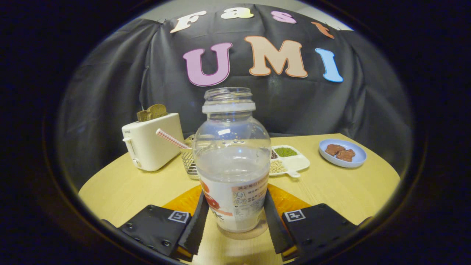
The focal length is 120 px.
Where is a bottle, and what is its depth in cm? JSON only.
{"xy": [231, 144], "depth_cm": 8.3}
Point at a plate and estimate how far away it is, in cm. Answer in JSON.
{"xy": [295, 163], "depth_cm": 29.7}
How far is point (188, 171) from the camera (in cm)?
26.6
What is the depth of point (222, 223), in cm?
10.4
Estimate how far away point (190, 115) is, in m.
0.659
